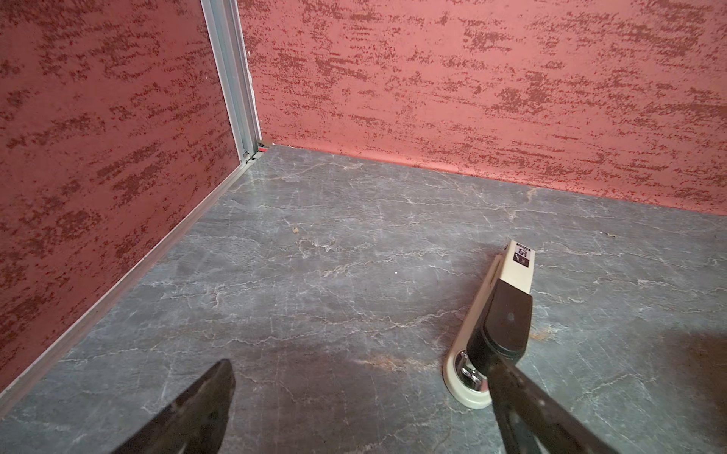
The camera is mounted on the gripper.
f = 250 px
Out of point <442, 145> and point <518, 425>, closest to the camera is point <518, 425>.
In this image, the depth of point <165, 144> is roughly 0.319 metres.
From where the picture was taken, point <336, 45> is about 0.365 metres away.
